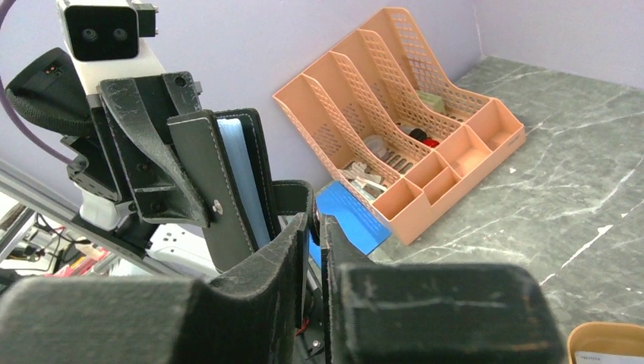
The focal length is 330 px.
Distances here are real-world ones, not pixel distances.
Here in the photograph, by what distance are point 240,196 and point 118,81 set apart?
0.431 feet

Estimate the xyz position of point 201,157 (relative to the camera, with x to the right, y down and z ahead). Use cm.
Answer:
(-6.7, -1.2, 17.5)

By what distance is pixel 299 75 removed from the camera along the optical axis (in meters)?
0.718

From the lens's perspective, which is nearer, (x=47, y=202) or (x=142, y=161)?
(x=142, y=161)

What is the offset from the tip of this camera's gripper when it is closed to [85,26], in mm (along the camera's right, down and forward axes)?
(-151, -119, 61)

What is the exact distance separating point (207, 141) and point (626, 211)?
0.606 meters

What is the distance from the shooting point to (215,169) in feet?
0.548

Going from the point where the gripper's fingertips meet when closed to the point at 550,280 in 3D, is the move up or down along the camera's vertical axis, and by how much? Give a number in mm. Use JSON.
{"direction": "down", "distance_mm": 129}

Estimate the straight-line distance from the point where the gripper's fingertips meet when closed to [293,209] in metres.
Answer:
0.038

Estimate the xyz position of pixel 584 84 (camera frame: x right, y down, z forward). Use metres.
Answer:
(0.531, -0.199, 0.674)

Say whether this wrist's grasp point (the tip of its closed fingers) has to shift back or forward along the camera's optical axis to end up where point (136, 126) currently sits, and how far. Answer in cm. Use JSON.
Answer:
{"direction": "forward", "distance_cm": 6.7}

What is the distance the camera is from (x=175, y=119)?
0.612 feet

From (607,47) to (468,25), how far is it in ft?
1.089

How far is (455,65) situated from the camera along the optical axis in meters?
0.897

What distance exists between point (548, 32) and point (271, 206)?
0.801 m

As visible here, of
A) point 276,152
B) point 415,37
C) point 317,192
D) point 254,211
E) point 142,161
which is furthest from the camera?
point 317,192

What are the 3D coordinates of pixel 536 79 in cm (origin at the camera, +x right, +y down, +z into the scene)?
(47.8, -23.2, 74.8)

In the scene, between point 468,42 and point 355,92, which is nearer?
point 355,92

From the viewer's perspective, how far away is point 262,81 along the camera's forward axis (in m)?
0.708

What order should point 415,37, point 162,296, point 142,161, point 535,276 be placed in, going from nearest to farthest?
point 162,296 < point 142,161 < point 535,276 < point 415,37

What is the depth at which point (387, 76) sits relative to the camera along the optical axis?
764mm

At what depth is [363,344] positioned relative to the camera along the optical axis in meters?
0.029

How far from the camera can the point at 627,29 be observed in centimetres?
57.0

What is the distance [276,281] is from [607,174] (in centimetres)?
66.1

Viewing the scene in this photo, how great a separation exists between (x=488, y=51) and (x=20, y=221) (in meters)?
1.268

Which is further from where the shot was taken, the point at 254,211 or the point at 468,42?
the point at 468,42

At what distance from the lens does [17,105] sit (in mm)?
259
